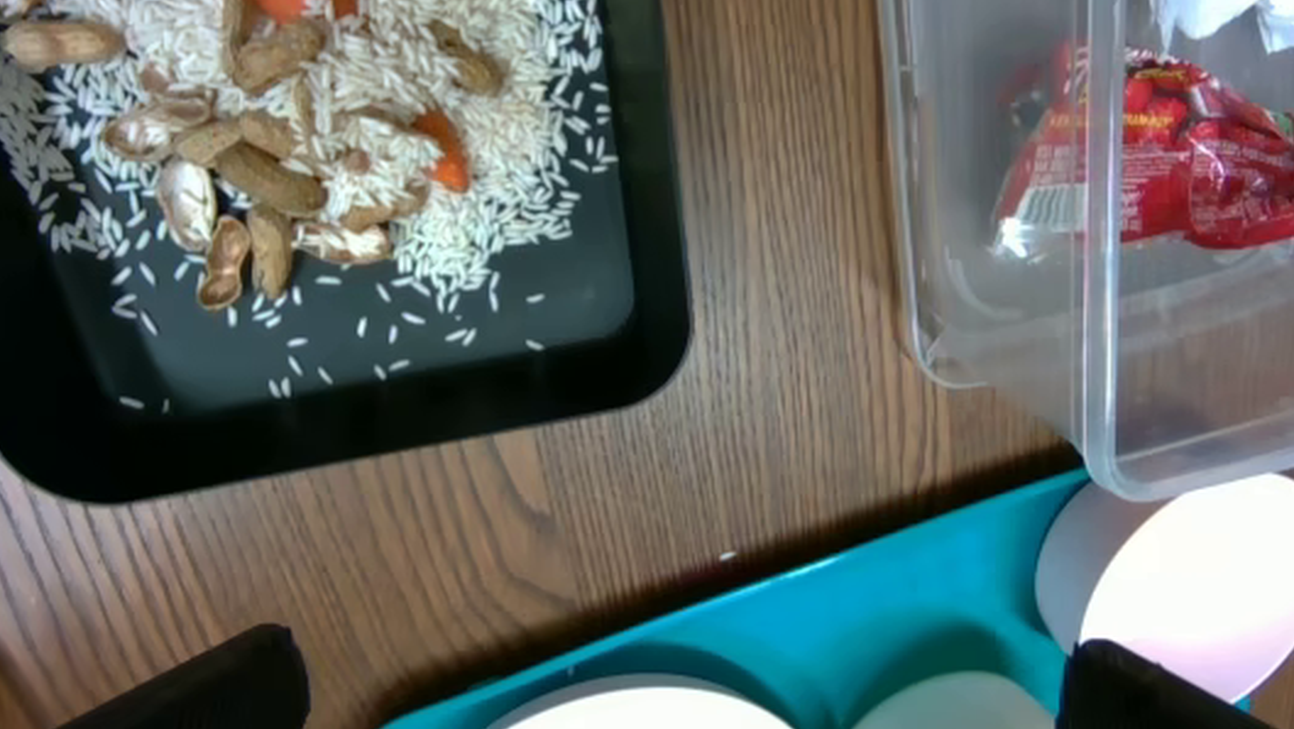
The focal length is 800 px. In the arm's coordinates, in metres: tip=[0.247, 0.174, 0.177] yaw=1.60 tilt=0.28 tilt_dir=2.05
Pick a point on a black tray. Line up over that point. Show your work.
Black tray: pixel (55, 358)
Where the gripper would land: (542, 312)
Offset right in the image ≈ -0.140 m
Offset up in the image ≈ -0.005 m
Image right, in the arm's axes = (cos(yaw), sin(yaw)) = (cos(1.60), sin(1.60)) = (-0.029, 1.000)
Image up, in the arm's axes = (-sin(yaw), cos(yaw)) = (-1.000, -0.029)
Move = offset right × image right + offset up × image up = -0.140 × (-0.029, 1.000) + (-0.005) × (-1.000, -0.029) = (0.009, -0.140) m
Target = tip + move = (0.247, 0.174) + (0.009, -0.140) = (0.256, 0.034) m
Length of the move = √(0.009² + (-0.140)²) = 0.140 m
Lined up before the move (within 0.02 m)? 0.140 ≥ 0.02, so no
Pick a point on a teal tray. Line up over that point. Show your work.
Teal tray: pixel (908, 610)
Where the gripper would land: (542, 312)
Offset right in the image ≈ 0.150 m
Offset up in the image ≈ -0.138 m
Image right, in the arm's axes = (cos(yaw), sin(yaw)) = (cos(1.60), sin(1.60)) = (-0.029, 1.000)
Image up, in the arm's axes = (-sin(yaw), cos(yaw)) = (-1.000, -0.029)
Move = offset right × image right + offset up × image up = 0.150 × (-0.029, 1.000) + (-0.138) × (-1.000, -0.029) = (0.134, 0.154) m
Target = tip + move = (0.247, 0.174) + (0.134, 0.154) = (0.381, 0.328) m
Length of the move = √(0.134² + 0.154²) = 0.204 m
Lined up before the move (within 0.02 m)? 0.204 ≥ 0.02, so no
